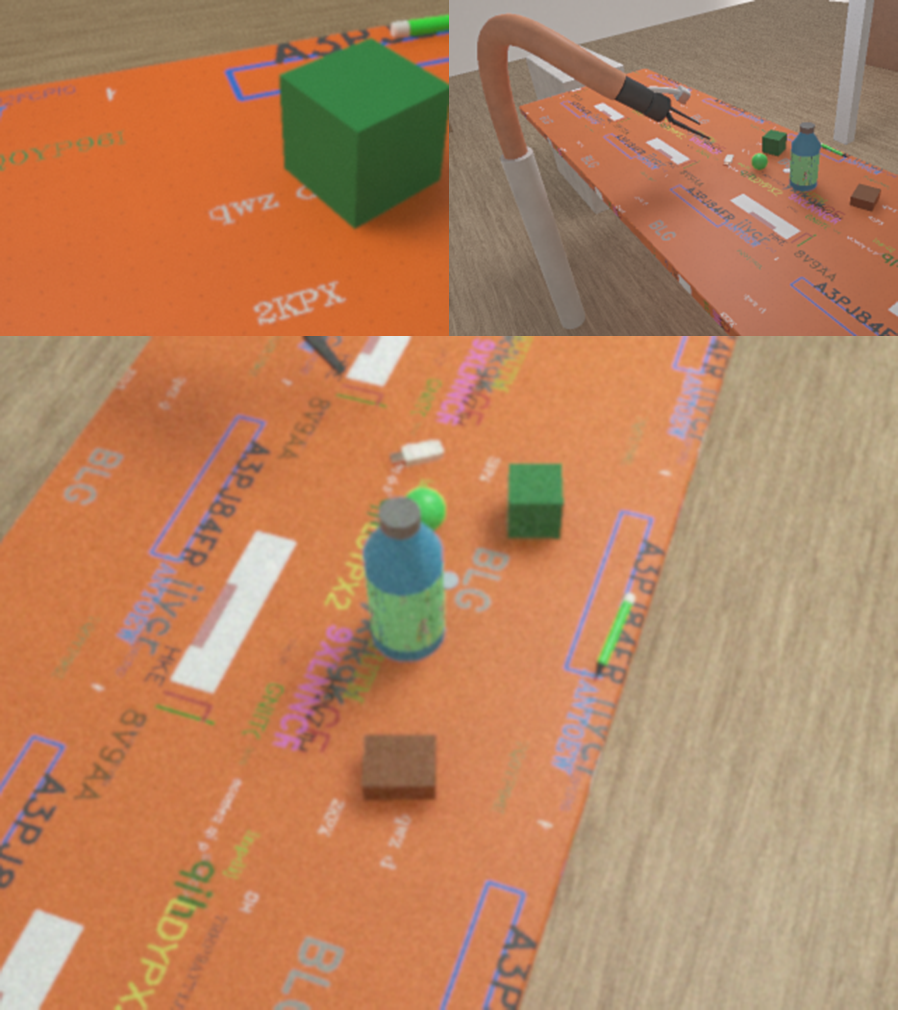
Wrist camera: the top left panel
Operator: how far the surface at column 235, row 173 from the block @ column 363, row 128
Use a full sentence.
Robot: The actual distance between the surface at column 235, row 173 and the block @ column 363, row 128 is close to 7.5 centimetres.
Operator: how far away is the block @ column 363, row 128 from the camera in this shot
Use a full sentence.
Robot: The camera is separated from the block @ column 363, row 128 by 22.6 centimetres.
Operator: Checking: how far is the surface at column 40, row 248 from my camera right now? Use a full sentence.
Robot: The range from the camera to the surface at column 40, row 248 is 26.5 centimetres.
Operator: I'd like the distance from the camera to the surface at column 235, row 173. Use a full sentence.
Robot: Along the camera's viewing axis, the surface at column 235, row 173 is 28.7 centimetres out.
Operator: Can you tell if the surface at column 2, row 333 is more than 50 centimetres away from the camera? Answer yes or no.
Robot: No
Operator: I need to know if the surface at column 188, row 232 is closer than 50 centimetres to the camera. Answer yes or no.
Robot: Yes
